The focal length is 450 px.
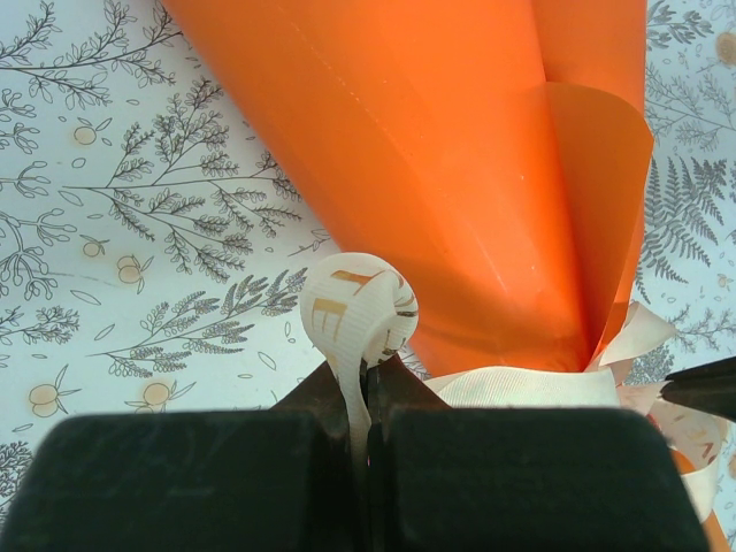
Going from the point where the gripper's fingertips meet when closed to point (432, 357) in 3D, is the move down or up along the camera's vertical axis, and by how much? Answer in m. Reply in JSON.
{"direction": "down", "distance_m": 0.021}

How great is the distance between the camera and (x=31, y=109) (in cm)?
20.8

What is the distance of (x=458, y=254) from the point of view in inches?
7.29

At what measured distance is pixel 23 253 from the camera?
205 millimetres

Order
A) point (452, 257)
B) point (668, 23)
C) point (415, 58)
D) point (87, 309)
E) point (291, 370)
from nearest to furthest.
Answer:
1. point (415, 58)
2. point (452, 257)
3. point (87, 309)
4. point (291, 370)
5. point (668, 23)

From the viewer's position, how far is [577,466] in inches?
1.21

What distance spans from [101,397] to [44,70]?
157 millimetres

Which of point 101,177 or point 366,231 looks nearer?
point 366,231

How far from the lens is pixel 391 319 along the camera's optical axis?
10.8 centimetres

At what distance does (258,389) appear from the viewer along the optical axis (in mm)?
237

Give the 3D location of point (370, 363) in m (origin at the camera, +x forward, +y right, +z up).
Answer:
(0.106, 0.002, -0.021)

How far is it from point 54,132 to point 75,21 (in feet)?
0.183

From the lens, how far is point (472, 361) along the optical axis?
21.3 centimetres

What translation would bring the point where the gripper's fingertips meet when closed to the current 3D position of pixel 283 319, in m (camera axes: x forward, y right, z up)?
(0.093, -0.044, -0.004)

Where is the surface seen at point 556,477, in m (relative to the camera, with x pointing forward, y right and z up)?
(0.030, 0.013, -0.014)

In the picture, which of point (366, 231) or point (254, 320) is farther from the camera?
point (254, 320)

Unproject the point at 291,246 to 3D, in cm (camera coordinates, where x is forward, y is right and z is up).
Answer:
(24.6, -3.9, 1.6)

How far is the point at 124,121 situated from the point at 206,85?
1.76 inches

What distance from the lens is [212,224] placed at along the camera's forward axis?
233 mm

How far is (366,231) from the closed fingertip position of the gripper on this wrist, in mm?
60

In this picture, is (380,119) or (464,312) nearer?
(380,119)

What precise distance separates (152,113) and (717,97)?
422 millimetres

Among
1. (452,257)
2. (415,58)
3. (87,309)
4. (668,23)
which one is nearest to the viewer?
(415,58)

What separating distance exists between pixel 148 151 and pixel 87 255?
5.9 cm

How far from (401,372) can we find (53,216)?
19.4 centimetres

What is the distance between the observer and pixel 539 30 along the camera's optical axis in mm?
186

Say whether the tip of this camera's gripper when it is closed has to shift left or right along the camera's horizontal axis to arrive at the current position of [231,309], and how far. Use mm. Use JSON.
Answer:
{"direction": "left", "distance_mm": 70}
